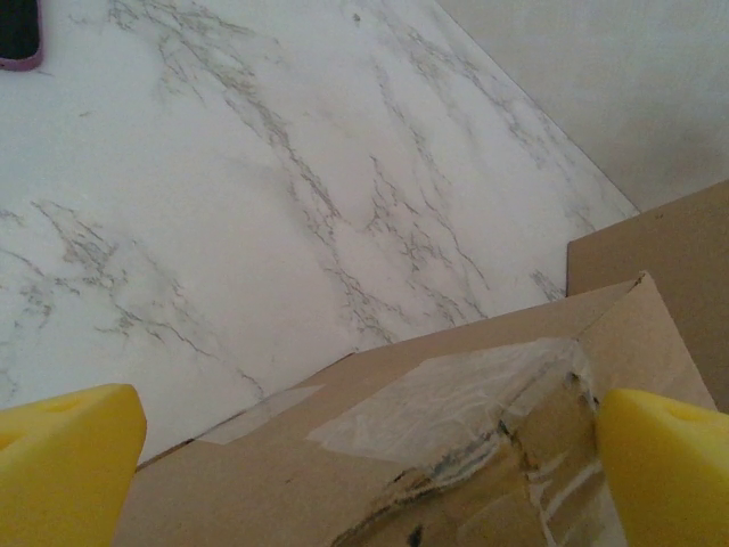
The phone: left or right of the hand?
[1] left
[2] right
Answer: 1
Please state the horizontal and vertical adjustment that aligns the gripper's axis with the box @ <333, 464>. (in cm) No need to be exact.
Answer: Left by 1 centimetre; down by 1 centimetre.
To aim at the phone, must I shift up or down in what my camera sees?
[1] down
[2] up
Answer: 2
Determine the axial distance between the fingertips and the phone.
[1] 28 centimetres
[2] 50 centimetres
[3] 15 centimetres
[4] 90 centimetres
Answer: 3
Work out how far the box @ <333, 464> is from the camera's viewpoint.
[1] 14 centimetres
[2] 9 centimetres
[3] 4 centimetres
[4] 6 centimetres
Answer: 2
